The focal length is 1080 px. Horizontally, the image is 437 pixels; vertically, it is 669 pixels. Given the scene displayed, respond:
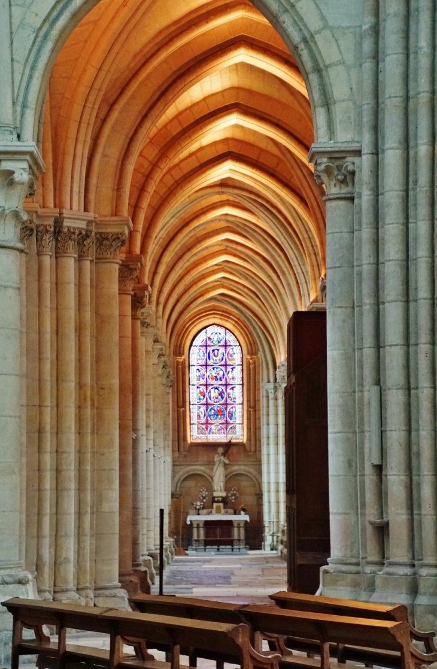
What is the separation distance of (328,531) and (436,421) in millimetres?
6326

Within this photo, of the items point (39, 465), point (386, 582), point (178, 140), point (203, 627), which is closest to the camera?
point (203, 627)

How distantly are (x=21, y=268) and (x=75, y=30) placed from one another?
16.5ft

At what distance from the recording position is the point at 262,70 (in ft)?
70.6

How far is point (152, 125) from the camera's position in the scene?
19.0 meters

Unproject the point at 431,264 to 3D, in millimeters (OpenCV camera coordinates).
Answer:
(2136, -698, 10812)

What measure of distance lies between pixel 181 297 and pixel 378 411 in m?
28.2

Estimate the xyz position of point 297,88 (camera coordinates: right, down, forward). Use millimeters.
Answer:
(1517, -4698, 20656)

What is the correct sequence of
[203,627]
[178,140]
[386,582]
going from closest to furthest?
1. [203,627]
2. [386,582]
3. [178,140]

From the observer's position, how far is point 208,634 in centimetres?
736

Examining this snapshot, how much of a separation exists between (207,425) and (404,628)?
40146 millimetres

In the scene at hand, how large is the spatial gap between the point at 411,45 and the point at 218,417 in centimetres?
3691

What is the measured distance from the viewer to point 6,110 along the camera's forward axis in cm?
1177

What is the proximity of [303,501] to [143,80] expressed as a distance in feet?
24.7

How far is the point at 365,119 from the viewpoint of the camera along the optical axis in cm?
1140

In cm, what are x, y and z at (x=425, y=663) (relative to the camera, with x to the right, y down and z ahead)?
(151, 240, 788)

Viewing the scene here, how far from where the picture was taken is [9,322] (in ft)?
37.8

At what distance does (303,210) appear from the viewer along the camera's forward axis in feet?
84.6

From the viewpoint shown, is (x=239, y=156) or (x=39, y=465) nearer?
(x=39, y=465)

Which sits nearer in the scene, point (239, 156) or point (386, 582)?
point (386, 582)

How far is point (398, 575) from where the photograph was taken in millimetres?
10570

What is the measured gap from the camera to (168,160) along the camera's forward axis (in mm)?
22469

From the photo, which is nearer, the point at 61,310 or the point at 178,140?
the point at 61,310
